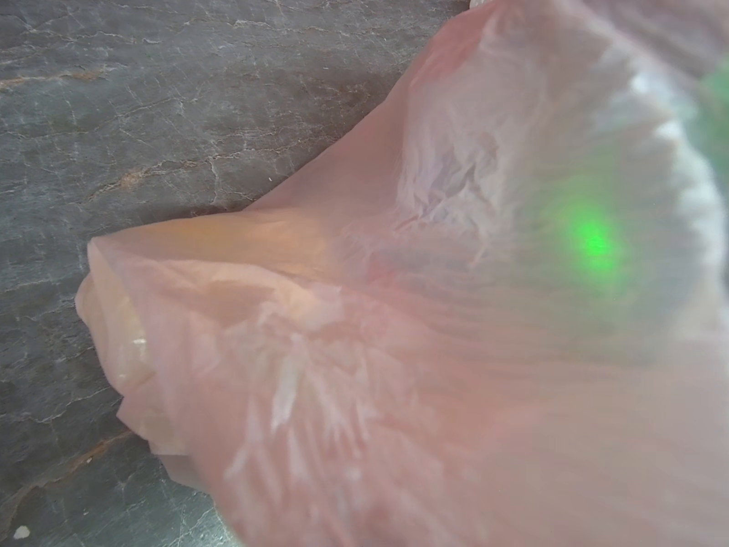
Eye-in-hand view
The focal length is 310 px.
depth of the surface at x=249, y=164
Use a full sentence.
The z-distance from the camera to the surface at x=249, y=164 is 27.6cm.

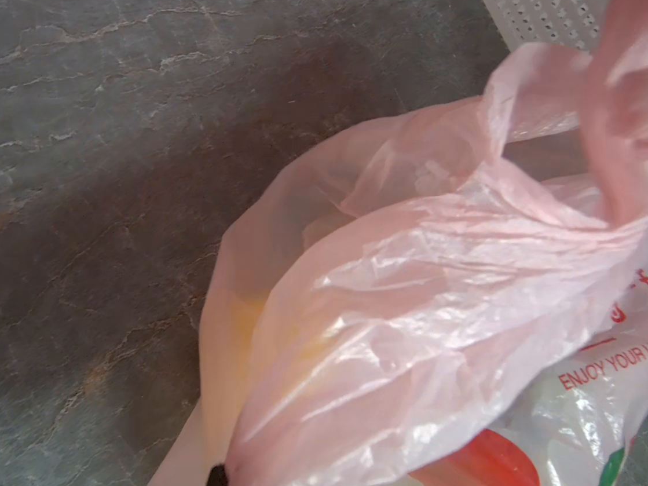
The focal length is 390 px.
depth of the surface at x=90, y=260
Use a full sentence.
The z-distance from the camera to the surface at x=90, y=260 is 20.5cm.

